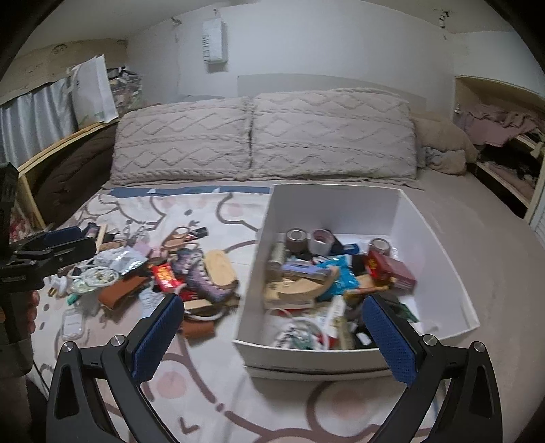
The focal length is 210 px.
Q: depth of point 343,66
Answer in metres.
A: Maybe 0.850 m.
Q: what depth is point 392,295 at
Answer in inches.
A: It's 10.1 in away.
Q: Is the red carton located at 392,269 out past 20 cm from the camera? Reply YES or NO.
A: YES
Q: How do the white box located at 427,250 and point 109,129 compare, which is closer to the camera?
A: The white box located at 427,250 is the nearer one.
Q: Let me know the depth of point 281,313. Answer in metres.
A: Maybe 0.291 m.
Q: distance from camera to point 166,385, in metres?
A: Approximately 0.198 m.
